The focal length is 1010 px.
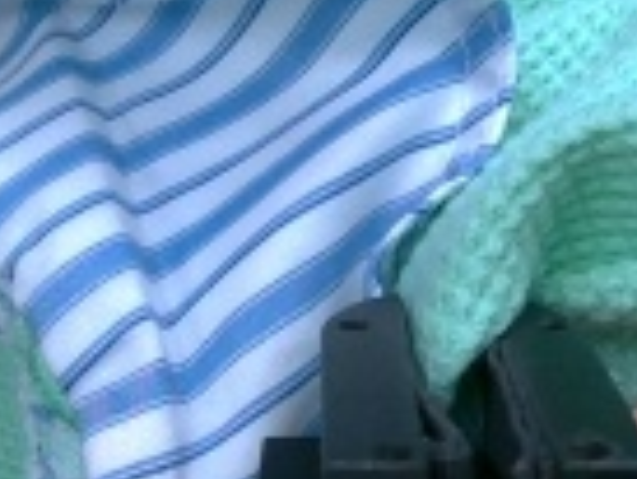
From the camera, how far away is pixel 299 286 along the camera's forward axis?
104 mm

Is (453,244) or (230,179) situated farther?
(230,179)

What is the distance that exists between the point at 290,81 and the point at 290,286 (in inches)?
1.14

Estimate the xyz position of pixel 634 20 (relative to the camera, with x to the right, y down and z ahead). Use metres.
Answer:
(0.036, -0.025, 0.116)

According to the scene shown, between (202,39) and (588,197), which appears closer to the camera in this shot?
(588,197)

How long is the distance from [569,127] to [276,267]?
33 mm

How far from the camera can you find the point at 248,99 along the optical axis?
0.121 m

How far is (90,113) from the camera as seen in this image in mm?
119

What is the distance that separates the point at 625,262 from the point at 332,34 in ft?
0.143

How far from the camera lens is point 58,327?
3.84 inches

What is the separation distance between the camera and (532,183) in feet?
0.309

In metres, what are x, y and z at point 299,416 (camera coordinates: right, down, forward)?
(-0.002, 0.017, 0.095)

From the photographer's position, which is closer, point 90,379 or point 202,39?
point 90,379

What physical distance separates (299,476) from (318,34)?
59 mm

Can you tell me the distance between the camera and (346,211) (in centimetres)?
10.8

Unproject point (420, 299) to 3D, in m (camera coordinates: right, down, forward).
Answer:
(0.010, 0.006, 0.096)

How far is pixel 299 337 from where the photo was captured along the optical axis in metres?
0.100

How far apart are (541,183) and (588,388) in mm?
21

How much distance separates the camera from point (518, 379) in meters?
0.086

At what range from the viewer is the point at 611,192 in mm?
97

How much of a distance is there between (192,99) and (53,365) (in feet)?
0.132
